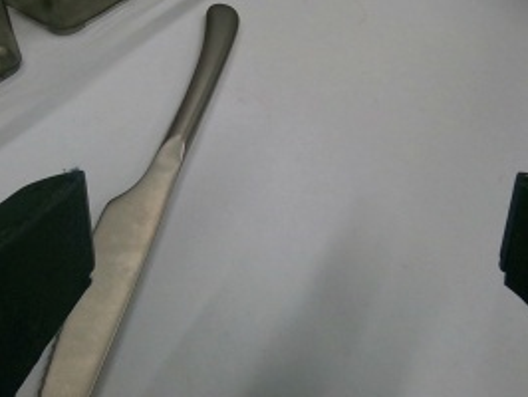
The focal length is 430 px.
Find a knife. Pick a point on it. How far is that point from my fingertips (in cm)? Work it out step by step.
Where the fingertips would meet: at (294, 187), depth ≈ 11.4 cm
Knife: at (128, 223), depth ≈ 15.4 cm
Forward = object depth - fingertip depth = 15.4 - 11.4 = 4.0 cm
Right of the fingertips ≈ -5.6 cm
Down from the fingertips ≈ 1.6 cm
Total distance = sqrt(forward^2 + right^2 + down^2) = sqrt(4.0^2 + (-5.6)^2 + 1.6^2) = 7.1 cm
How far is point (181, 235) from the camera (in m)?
0.157
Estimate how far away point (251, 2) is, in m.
0.260
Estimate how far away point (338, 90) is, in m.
0.221
